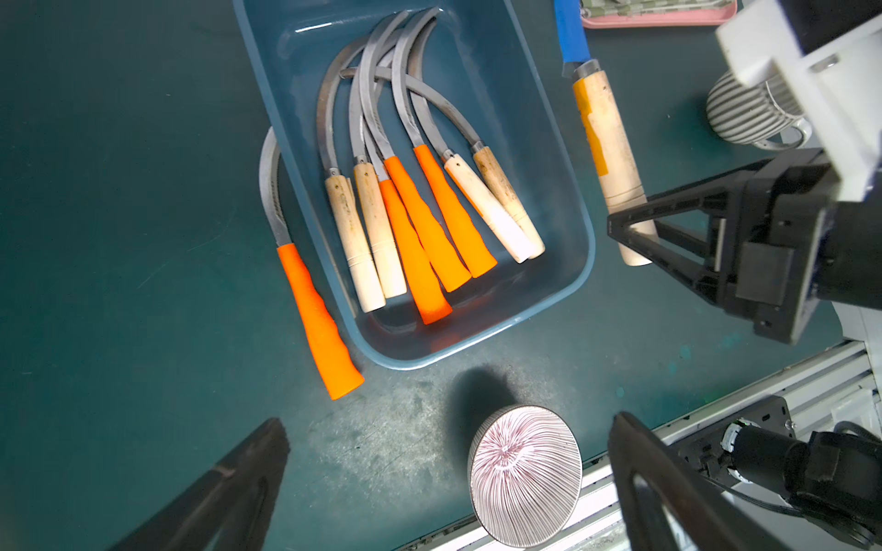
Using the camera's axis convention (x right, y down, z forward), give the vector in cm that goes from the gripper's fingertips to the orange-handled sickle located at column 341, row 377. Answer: -8.9, 4.4, 19.2
